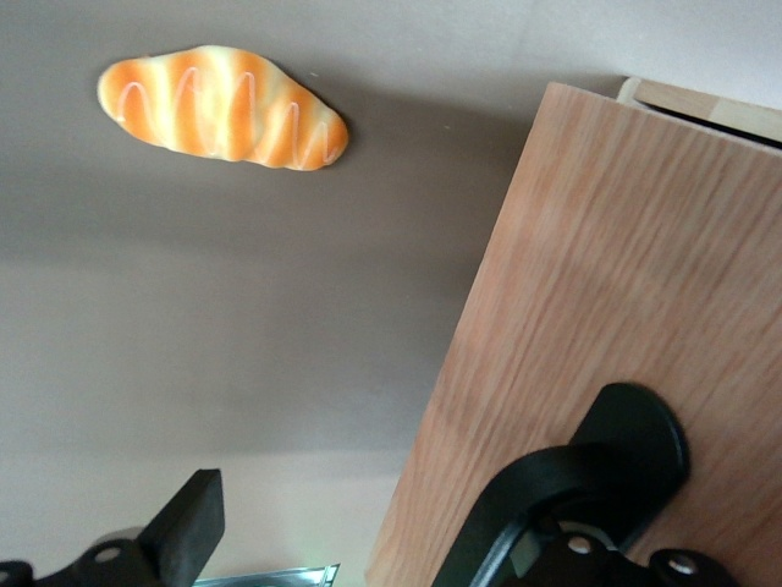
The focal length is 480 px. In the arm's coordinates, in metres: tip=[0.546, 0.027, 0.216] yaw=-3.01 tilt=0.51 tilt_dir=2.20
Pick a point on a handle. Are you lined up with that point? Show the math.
Handle: at (629, 434)
Going straight down, the gripper lands at: (296, 207)
Offset right in the picture ≈ 0.064 m
Offset up in the picture ≈ 0.037 m (measured parallel to the ground, though from here the point appears below the landing spot)
Picture right, in the arm's axes = (cos(yaw), sin(yaw)) = (cos(-3.01), sin(-3.01)) = (-0.991, -0.131)
Picture up, in the arm's axes = (-sin(yaw), cos(yaw)) = (0.131, -0.991)
Move = offset right × picture right + offset up × picture up = 0.064 × (-0.991, -0.131) + 0.037 × (0.131, -0.991) = (-0.059, -0.045) m
Goal = tip + move = (0.546, 0.027) + (-0.059, -0.045) = (0.487, -0.018) m
Length of the move = √((-0.059)² + (-0.045)²) = 0.074 m
Lined up (within 0.02 m)? 0.074 ≥ 0.02, so no
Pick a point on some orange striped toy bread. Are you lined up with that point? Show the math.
Orange striped toy bread: at (227, 107)
Going straight down, the gripper lands at: (296, 207)
Offset right in the picture ≈ -0.031 m
Offset up in the picture ≈ 0.078 m
Picture right, in the arm's axes = (cos(yaw), sin(yaw)) = (cos(-3.01), sin(-3.01)) = (-0.991, -0.131)
Picture up, in the arm's axes = (-sin(yaw), cos(yaw)) = (0.131, -0.991)
Move = offset right × picture right + offset up × picture up = -0.031 × (-0.991, -0.131) + 0.078 × (0.131, -0.991) = (0.041, -0.073) m
Goal = tip + move = (0.546, 0.027) + (0.041, -0.073) = (0.587, -0.046) m
Length of the move = √(0.041² + (-0.073)²) = 0.084 m
Lined up (within 0.02 m)? 0.084 ≥ 0.02, so no
